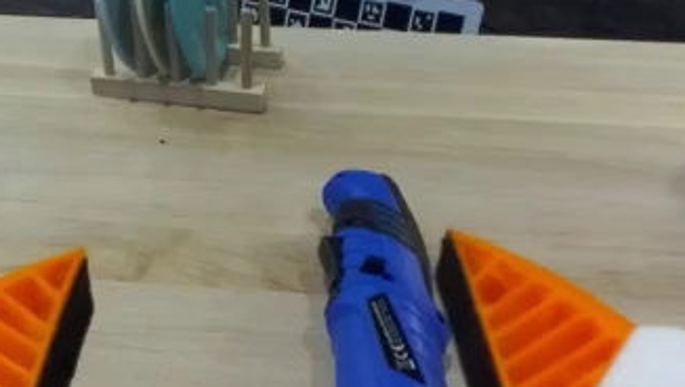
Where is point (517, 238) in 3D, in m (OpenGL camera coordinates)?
(0.099, -0.026, -0.455)

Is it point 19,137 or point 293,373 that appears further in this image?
point 19,137

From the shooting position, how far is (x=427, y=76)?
0.601 meters

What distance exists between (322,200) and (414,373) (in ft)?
0.490

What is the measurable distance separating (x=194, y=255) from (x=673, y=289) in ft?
0.847

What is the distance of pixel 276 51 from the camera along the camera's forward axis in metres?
0.590

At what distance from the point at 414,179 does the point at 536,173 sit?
0.079 m

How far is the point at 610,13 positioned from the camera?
9.608 ft

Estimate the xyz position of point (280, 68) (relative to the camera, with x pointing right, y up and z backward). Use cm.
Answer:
(-4.9, 9.7, -59.5)

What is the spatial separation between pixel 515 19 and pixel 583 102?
235.3 centimetres

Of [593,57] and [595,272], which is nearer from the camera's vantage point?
[595,272]

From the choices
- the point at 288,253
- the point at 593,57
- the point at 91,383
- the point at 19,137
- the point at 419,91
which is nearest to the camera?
the point at 91,383

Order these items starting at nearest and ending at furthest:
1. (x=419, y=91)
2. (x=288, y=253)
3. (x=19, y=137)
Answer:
(x=288, y=253), (x=19, y=137), (x=419, y=91)

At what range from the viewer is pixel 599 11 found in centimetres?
294.0

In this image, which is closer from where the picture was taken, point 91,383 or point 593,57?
point 91,383

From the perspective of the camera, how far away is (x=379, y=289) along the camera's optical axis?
0.353 meters

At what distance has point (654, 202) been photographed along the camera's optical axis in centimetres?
49.4

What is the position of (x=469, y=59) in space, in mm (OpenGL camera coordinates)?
(99, 106, -628)

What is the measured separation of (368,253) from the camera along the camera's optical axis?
376 mm

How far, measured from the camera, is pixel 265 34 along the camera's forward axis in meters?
0.604

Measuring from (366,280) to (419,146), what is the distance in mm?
185

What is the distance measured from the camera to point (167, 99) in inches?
21.33

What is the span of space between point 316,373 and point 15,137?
275 mm
